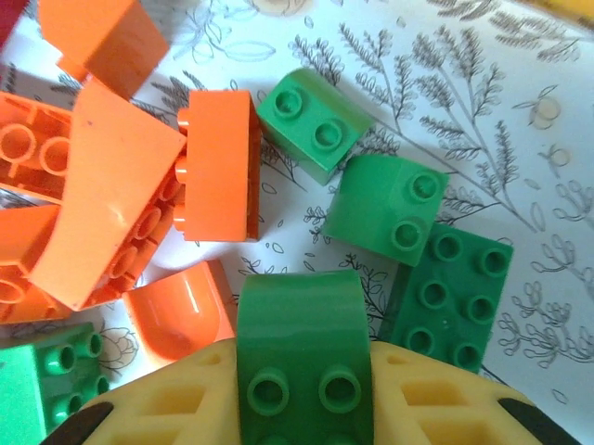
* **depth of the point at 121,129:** 113 mm
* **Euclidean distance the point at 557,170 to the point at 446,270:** 69 mm
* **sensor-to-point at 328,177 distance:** 127 mm
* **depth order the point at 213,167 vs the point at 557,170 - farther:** the point at 557,170
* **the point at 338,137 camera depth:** 113 mm
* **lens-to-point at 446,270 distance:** 120 mm
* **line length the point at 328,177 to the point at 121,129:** 69 mm
